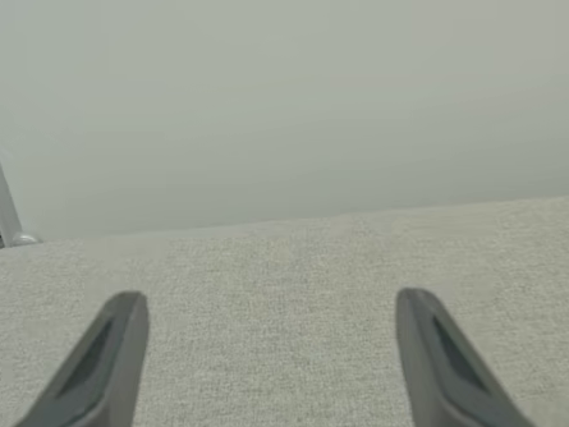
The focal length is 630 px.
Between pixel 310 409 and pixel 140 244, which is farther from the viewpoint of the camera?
pixel 140 244

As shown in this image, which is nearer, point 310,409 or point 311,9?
point 310,409

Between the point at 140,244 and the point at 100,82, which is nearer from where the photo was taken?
the point at 140,244

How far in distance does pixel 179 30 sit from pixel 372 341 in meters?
0.34

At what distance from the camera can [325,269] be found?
0.37 meters

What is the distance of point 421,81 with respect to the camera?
575mm

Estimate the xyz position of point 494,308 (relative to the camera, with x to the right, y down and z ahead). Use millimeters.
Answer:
(107, 49, 322)

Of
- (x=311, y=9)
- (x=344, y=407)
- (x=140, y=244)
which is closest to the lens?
(x=344, y=407)

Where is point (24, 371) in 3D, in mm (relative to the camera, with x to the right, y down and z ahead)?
(-133, 81, 308)

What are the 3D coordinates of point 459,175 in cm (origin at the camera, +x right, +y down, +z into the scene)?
(16.9, -3.6, 62.2)

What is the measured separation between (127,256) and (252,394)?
0.17m

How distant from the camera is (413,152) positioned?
606 millimetres

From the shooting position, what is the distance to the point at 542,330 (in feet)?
0.99

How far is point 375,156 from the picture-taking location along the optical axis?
1.982ft

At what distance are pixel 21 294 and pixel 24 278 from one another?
0.03 meters

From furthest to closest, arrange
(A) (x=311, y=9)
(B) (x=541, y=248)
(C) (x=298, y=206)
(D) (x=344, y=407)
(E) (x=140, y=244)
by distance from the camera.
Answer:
(C) (x=298, y=206), (A) (x=311, y=9), (E) (x=140, y=244), (B) (x=541, y=248), (D) (x=344, y=407)

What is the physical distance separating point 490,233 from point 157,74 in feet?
1.03

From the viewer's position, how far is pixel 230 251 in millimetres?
406

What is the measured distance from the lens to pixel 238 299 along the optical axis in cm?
35.1

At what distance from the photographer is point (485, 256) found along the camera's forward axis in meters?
0.37

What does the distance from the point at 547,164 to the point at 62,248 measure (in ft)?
1.51

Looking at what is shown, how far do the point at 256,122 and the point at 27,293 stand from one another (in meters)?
0.27

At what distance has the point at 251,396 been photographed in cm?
27.8
